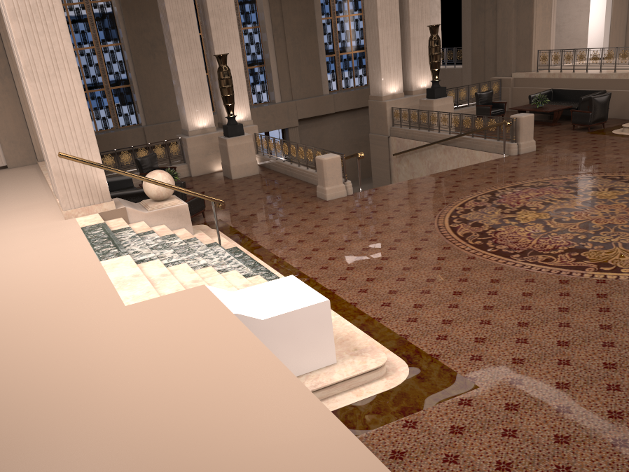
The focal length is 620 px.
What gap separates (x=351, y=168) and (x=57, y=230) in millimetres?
18940

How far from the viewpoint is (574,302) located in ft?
22.3

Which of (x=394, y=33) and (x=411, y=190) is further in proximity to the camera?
(x=394, y=33)

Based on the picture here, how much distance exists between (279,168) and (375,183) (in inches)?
199

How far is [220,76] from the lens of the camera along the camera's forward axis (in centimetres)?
1481

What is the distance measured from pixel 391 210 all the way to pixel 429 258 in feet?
8.47

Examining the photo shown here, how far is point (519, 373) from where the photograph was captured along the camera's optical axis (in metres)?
5.55

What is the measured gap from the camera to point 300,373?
5656 mm

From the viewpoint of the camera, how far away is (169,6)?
1529 centimetres

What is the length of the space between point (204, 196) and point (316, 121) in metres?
16.7

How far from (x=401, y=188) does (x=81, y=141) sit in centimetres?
615

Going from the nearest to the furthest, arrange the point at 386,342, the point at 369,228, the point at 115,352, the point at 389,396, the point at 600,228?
the point at 115,352
the point at 389,396
the point at 386,342
the point at 600,228
the point at 369,228

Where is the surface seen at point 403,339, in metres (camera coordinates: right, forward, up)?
(0.94, 6.43, -1.09)

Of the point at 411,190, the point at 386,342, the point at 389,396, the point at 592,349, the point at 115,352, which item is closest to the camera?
the point at 115,352

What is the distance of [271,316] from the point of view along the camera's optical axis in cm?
539

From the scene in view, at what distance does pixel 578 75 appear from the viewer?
17892mm

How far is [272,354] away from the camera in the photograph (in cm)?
439

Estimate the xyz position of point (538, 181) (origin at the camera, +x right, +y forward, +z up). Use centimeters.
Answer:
(419, 1186, 101)

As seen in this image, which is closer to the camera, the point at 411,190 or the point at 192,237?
the point at 192,237

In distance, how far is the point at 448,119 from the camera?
17.6m

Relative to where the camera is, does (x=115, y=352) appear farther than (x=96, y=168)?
No

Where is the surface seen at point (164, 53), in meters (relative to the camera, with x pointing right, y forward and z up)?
(-5.14, 21.92, 6.17)

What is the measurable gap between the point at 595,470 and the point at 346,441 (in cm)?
210
